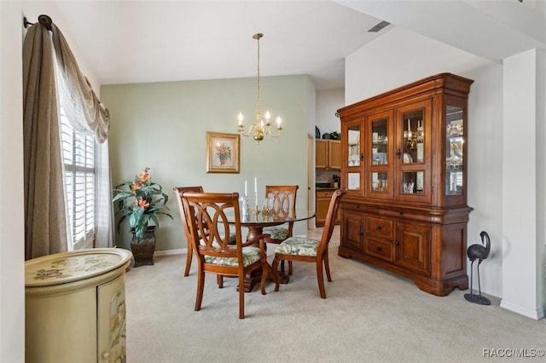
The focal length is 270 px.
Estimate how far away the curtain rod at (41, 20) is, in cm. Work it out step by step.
Edges: (22, 20), (52, 23)
Physical span ≈ 18.1 cm
Span in the image = √((52 − 22)² + (23 − 20)²) = 30 px
Depth = focal length × physical span / span in the image = 270 × 18.1 / 30 = 162.9 cm
